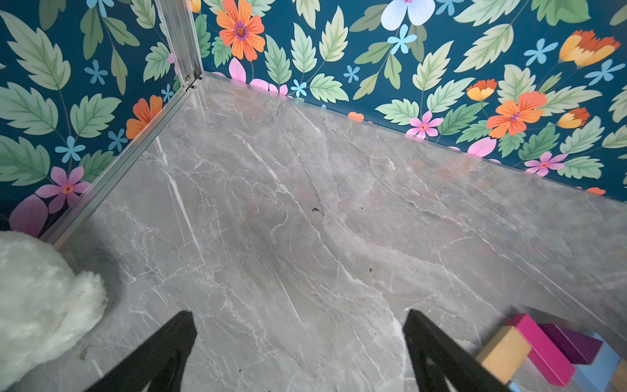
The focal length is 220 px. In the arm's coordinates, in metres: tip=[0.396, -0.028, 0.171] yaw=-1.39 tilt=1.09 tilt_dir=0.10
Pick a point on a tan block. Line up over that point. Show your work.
Tan block: at (501, 357)
Spot straight below the gripper: (278, 345)
Error right in the image ≈ 0.242 m
Error up in the image ≈ -0.009 m
Image right, in the arm's axes = (cos(yaw), sin(yaw)) = (cos(-1.39), sin(-1.39)) = (0.180, -0.984)
Image up, in the arm's axes = (-sin(yaw), cos(yaw)) = (0.984, 0.180)
Move = error right * image right + error up * image up = 0.242 * (0.180, -0.984) + (-0.009) * (0.984, 0.180) = (0.035, -0.240) m
New position = tip + move = (0.396, -0.028) + (0.035, -0.240) = (0.431, -0.268) m
Length of the move = sqrt(0.035^2 + (-0.240)^2) = 0.243 m
Lined up already (within 0.02 m)? 0.243 >= 0.02, so no
